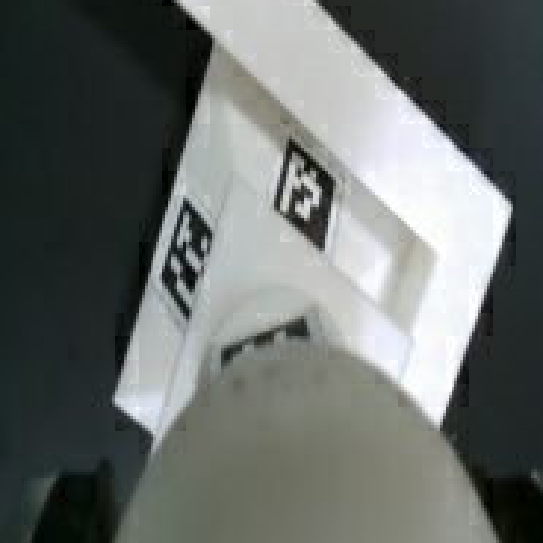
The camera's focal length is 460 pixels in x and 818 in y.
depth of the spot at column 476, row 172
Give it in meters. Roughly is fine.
0.17
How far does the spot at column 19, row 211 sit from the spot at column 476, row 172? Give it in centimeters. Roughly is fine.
17
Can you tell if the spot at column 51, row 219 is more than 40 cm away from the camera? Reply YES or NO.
NO
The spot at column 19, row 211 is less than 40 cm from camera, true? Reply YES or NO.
YES
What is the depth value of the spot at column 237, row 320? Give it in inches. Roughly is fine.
5
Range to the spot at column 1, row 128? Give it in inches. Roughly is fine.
7
